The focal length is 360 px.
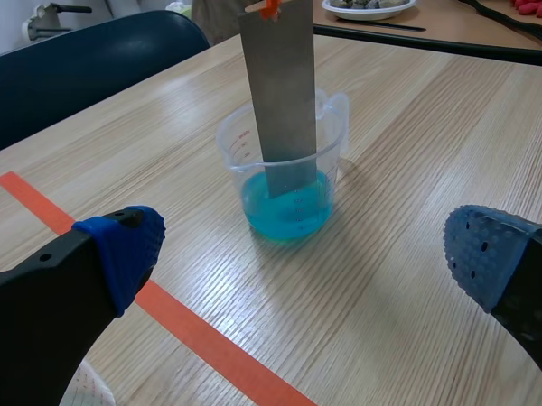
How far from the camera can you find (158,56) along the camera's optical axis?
0.62 meters

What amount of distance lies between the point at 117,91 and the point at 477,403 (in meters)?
0.61

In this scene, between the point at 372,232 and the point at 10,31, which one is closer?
the point at 372,232

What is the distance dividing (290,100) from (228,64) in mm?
404

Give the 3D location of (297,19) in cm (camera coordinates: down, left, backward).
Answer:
(-10.0, -1.5, -19.2)

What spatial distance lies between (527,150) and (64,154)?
515 mm

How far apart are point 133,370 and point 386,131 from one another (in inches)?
13.08

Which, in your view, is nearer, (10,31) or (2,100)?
(2,100)

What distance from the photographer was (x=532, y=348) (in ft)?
0.26

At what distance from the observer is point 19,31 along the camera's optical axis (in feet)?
5.98

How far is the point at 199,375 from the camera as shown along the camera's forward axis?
0.716 ft

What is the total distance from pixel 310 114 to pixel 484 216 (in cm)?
16.4

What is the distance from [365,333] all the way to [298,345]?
1.72 inches

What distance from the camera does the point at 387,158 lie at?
35.7 cm

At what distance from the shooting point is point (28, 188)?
1.284 ft

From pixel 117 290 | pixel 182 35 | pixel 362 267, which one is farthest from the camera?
pixel 182 35

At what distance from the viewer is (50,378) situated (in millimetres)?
71

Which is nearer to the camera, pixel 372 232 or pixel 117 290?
pixel 117 290

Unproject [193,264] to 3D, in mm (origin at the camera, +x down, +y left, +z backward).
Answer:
(50, 62, -285)

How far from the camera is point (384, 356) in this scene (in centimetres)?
21.3

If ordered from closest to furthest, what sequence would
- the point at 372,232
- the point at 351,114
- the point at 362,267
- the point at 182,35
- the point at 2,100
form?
the point at 362,267, the point at 372,232, the point at 351,114, the point at 2,100, the point at 182,35

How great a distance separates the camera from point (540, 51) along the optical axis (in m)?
0.48

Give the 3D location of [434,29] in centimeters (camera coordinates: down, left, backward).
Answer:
(-29.8, -28.1, -60.0)
